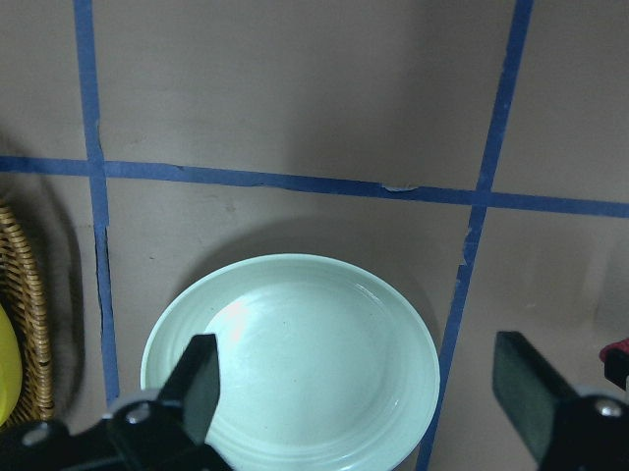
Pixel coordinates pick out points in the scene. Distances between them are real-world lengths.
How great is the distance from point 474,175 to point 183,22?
0.19 metres

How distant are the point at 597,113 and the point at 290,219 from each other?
0.20 meters

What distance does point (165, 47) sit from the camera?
254 mm

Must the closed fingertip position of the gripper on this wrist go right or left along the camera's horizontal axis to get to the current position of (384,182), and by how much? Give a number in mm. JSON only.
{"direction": "right", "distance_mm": 27}

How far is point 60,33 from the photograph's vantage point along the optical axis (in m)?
0.25

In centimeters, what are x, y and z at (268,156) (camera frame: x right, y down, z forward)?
(-3.2, -4.7, 27.6)

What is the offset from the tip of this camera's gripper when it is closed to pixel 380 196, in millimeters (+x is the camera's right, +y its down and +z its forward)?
(25, -62, 127)

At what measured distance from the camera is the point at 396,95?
26.6 cm

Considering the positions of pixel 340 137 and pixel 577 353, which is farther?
pixel 577 353

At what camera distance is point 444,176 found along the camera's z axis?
28.3 centimetres

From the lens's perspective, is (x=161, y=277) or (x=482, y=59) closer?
(x=482, y=59)

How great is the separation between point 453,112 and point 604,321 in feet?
0.61

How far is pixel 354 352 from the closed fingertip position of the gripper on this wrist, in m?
0.16

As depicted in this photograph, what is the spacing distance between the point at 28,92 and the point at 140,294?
0.14 m

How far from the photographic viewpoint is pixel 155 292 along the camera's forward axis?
0.30 metres

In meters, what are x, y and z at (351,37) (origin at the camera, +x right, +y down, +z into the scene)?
(0.016, -0.109, 0.255)

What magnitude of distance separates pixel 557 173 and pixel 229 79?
0.675 ft

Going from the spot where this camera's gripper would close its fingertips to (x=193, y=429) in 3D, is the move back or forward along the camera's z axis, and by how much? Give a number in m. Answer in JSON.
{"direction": "back", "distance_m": 0.044}

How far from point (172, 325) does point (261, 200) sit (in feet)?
0.32

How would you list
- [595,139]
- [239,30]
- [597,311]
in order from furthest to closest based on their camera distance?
[597,311] → [595,139] → [239,30]

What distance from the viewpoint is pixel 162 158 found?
275 millimetres

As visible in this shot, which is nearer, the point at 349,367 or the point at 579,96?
the point at 579,96

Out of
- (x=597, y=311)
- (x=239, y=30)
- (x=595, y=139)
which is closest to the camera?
(x=239, y=30)

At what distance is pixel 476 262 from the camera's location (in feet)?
0.99

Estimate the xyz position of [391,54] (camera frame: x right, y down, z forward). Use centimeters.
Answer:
(3.9, -10.1, 25.8)

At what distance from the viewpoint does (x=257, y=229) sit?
291 mm

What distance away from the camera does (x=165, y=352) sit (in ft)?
0.99
